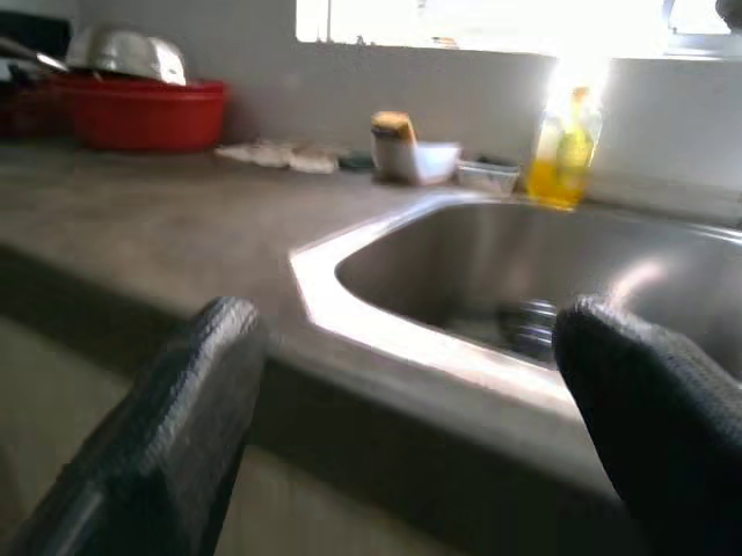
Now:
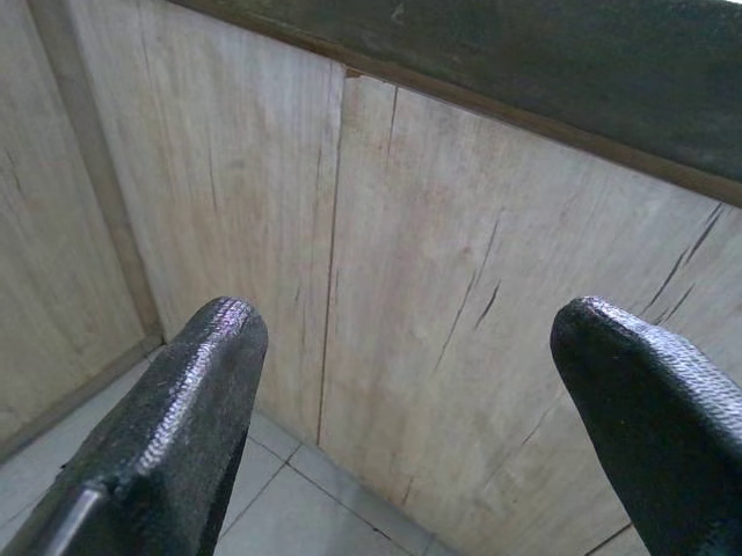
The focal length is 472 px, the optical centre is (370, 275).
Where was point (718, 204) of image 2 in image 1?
out of view
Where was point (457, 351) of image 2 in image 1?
out of view
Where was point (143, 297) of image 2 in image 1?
out of view
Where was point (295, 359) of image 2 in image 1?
out of view
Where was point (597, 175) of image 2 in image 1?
out of view
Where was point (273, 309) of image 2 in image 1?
out of view
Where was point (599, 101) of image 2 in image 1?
out of view
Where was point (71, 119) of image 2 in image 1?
out of view
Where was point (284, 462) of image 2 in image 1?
out of view
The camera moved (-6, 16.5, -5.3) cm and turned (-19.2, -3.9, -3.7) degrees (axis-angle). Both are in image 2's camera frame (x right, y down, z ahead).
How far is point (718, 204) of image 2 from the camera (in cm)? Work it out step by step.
Same point in image 1: out of view, so can't triangulate
Depth ≈ 28.0 cm
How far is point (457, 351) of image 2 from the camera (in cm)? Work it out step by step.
Same point in image 1: out of view, so can't triangulate
Depth ≈ 48.1 cm
